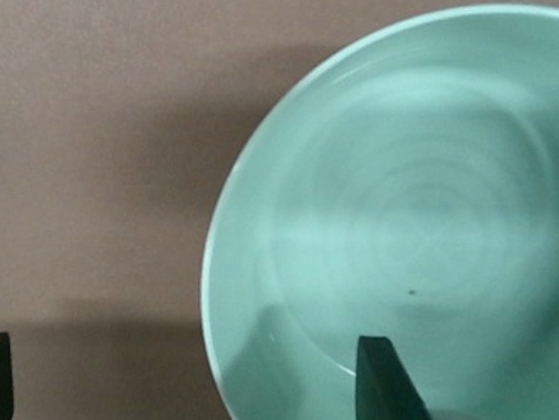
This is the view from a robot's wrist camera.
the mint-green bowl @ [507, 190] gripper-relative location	8.8 centimeters right, 4.6 centimeters up and 1.8 centimeters forward
